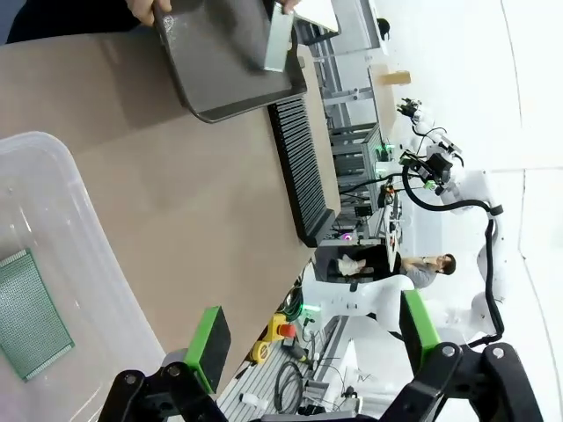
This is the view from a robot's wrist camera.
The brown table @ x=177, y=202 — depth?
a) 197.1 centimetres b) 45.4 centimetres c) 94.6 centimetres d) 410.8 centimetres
b
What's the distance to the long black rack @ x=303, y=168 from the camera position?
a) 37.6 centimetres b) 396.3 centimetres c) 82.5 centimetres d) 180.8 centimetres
c
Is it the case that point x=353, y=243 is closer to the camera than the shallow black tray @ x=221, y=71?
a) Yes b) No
b
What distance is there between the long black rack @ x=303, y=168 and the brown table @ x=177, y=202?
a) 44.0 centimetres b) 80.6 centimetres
a
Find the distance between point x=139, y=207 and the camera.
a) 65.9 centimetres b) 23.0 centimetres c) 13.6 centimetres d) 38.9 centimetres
d
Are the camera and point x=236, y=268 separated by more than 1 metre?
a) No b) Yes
a
